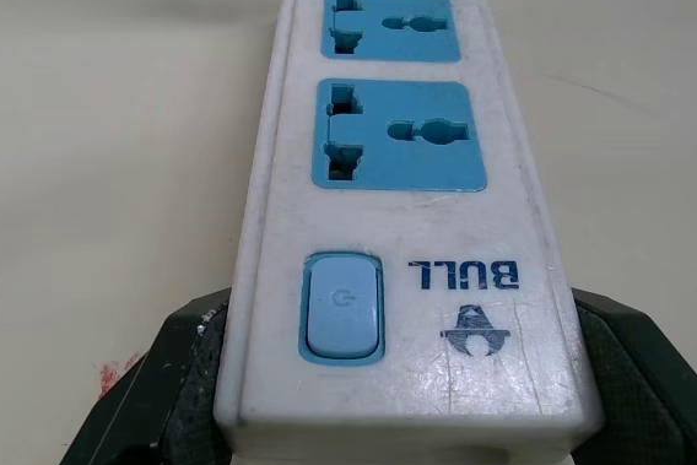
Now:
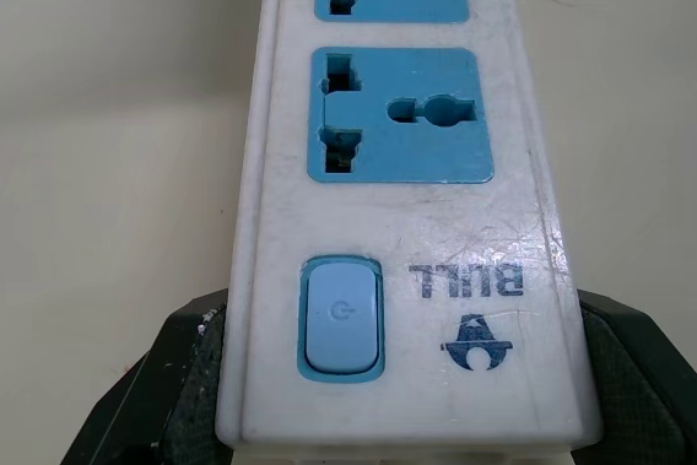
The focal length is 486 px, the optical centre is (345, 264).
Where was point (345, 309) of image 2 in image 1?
moved
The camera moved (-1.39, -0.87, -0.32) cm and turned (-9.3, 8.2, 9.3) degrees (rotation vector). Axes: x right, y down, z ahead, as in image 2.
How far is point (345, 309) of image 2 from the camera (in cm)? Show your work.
In image 1: it moved, so can't triangulate
Estimated depth ≈ 7.5 cm
